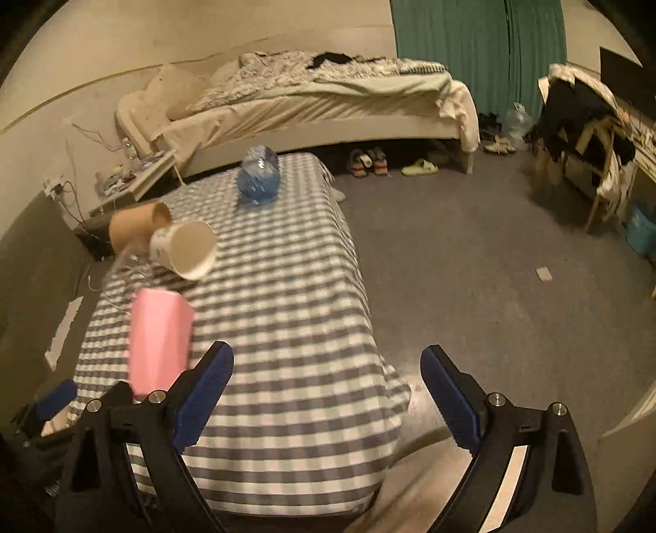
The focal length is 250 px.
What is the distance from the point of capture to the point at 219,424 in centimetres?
16.3

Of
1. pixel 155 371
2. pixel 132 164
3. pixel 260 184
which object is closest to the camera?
pixel 155 371

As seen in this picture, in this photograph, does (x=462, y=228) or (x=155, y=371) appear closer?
(x=155, y=371)

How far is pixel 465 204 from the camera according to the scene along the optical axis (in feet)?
3.776

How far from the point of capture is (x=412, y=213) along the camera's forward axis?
114.3 centimetres

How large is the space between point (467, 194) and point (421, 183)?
27.4cm

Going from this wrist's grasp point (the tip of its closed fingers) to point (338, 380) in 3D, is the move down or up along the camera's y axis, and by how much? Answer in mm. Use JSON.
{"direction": "down", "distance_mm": 44}

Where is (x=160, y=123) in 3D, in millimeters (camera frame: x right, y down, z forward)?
(-1129, -1020, 1193)

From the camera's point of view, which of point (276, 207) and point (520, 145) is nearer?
point (276, 207)

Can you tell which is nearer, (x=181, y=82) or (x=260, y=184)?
(x=260, y=184)

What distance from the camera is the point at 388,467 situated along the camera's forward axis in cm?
13.3

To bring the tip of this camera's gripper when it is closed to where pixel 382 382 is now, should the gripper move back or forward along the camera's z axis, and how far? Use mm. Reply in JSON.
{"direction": "forward", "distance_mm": 51}

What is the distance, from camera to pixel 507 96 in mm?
1941

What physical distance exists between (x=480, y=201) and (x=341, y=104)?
908mm

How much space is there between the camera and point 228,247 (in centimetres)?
31.1

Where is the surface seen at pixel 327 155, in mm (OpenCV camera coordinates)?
(-3, -792, 1543)

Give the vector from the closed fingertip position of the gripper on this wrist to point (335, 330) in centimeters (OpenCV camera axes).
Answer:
(0.5, 1.0, 8.3)

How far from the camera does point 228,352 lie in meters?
0.104

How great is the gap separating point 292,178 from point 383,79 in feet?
3.579

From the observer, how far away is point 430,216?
111.2 centimetres

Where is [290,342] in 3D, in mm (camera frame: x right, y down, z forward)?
(-32, 57, 210)

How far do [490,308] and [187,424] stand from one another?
2.994 ft

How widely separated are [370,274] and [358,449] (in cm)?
80.5

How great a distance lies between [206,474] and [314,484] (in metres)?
0.086

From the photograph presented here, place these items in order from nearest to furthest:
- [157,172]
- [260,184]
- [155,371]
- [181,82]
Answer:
[155,371], [260,184], [157,172], [181,82]

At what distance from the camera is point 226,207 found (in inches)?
15.39

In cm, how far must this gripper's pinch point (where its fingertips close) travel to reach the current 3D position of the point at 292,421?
8.4
